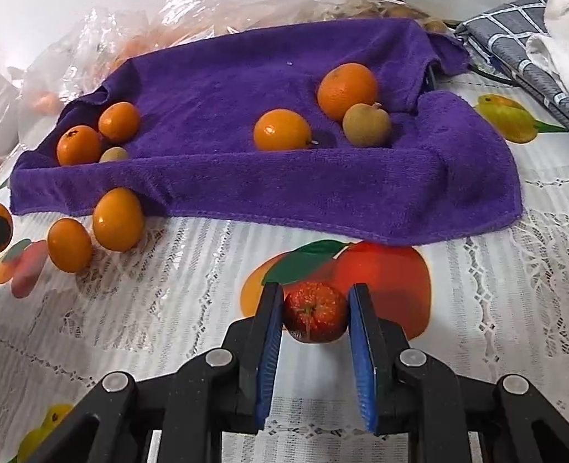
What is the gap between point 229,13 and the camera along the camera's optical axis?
33.0 centimetres

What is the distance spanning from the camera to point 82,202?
0.696 ft

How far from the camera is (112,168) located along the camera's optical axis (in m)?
0.186

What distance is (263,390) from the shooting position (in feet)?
0.248

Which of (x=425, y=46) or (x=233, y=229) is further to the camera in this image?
(x=425, y=46)

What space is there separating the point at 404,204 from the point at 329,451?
105 mm

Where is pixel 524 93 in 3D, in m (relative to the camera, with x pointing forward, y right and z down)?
(0.207, 0.192, -0.108)

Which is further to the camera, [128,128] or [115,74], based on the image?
[115,74]

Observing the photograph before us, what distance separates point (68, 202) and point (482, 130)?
0.881 feet

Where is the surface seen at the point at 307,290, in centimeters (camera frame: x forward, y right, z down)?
(11.5, 0.8, 2.0)

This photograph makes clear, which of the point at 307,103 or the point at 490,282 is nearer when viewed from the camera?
the point at 490,282

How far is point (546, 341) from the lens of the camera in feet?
0.333

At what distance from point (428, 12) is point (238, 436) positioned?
395mm

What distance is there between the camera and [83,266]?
0.180 meters

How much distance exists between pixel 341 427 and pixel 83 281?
16.7 centimetres

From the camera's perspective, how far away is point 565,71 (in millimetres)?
149

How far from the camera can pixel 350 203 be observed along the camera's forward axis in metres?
0.152

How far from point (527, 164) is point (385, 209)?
0.342 ft

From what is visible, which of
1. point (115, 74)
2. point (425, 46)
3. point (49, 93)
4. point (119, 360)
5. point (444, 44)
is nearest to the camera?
point (119, 360)

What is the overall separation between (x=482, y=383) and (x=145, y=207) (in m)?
0.195

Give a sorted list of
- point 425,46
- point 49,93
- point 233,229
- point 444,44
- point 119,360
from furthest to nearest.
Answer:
point 49,93 → point 444,44 → point 425,46 → point 233,229 → point 119,360

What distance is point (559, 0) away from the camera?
187 millimetres

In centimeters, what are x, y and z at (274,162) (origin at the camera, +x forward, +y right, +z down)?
(15.4, -0.5, -3.2)
